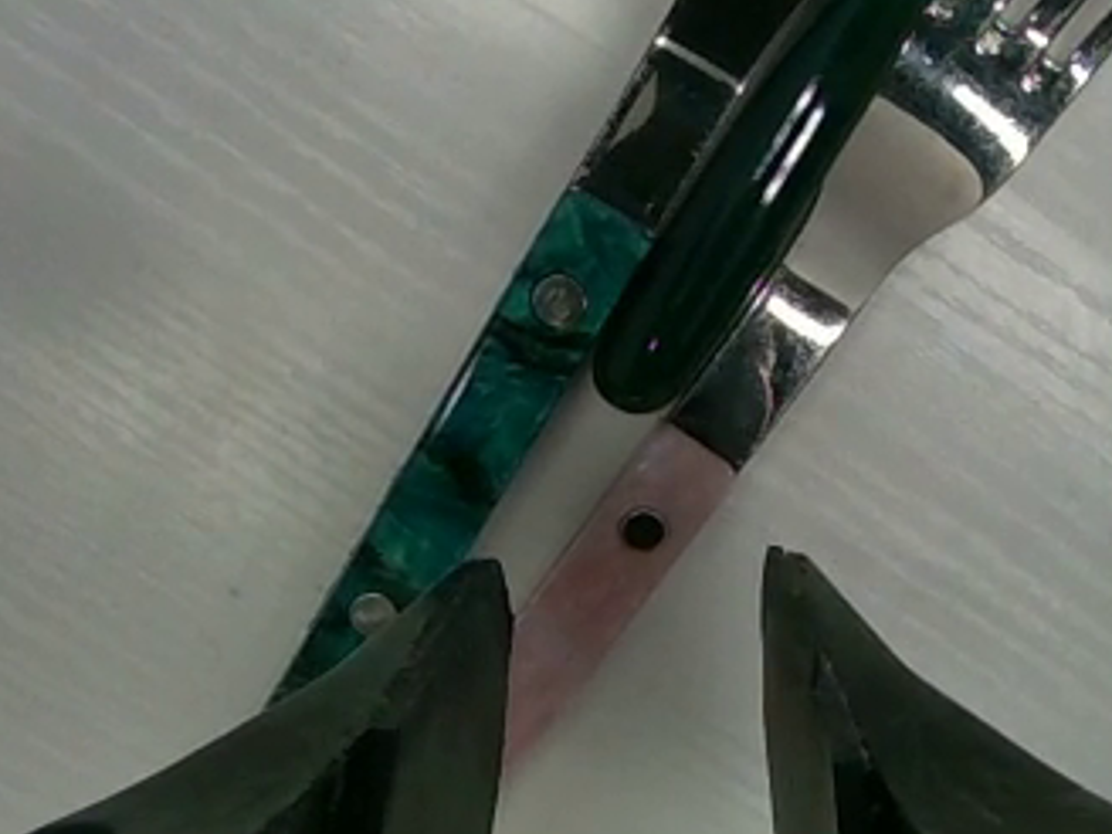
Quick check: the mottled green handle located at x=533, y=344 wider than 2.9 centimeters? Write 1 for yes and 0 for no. 0
